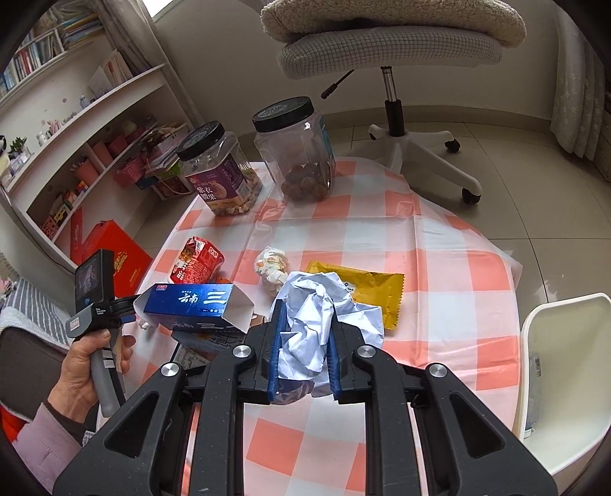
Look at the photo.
Seen from the camera, the spot at pixel (203, 247) lies at a depth of 29.9 cm.
The spot at pixel (197, 121) lies at roughly 109.1 cm from the camera.
The camera sees the spot at pixel (419, 251) at a depth of 26.6 cm.
Seen from the camera, the spot at pixel (435, 140) lies at a depth of 70.7 cm.
The estimated depth of the spot at pixel (337, 247) from the camera is 31.6 cm.
